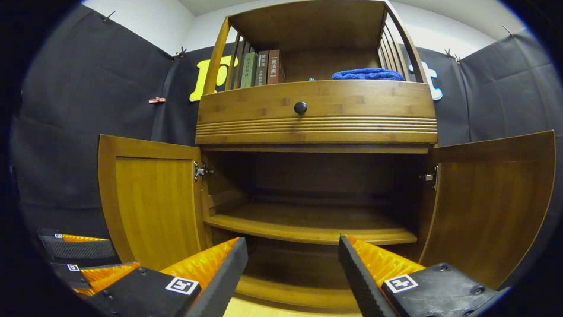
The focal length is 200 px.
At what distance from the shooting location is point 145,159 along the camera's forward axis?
280 millimetres

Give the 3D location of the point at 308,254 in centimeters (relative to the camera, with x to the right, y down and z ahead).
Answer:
(11.8, 50.8, 77.9)

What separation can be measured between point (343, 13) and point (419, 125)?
1.775ft

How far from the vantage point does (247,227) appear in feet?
1.466

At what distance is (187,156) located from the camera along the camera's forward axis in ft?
1.292

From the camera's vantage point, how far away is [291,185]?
765 millimetres

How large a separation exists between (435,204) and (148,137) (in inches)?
46.53

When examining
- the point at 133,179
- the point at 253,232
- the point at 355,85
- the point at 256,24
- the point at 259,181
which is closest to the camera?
the point at 133,179

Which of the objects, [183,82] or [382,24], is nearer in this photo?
[382,24]

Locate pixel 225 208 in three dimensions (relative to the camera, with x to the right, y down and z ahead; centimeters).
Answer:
(-17.5, 17.8, 55.9)

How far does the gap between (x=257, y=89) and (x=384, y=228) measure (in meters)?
0.495

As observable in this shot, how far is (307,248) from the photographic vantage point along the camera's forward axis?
2.568 ft

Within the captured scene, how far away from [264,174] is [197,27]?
54.74 inches

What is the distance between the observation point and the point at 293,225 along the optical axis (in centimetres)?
47.4

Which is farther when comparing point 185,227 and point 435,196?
point 185,227

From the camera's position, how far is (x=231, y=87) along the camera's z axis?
642 millimetres

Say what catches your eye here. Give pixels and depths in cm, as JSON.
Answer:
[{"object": "blue cloth", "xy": [367, 75], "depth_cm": 40.4}, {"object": "shoe cabinet", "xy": [316, 113], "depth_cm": 35.1}, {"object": "single shelf", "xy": [311, 224], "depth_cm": 48.6}]

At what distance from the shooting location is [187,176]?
0.395 meters
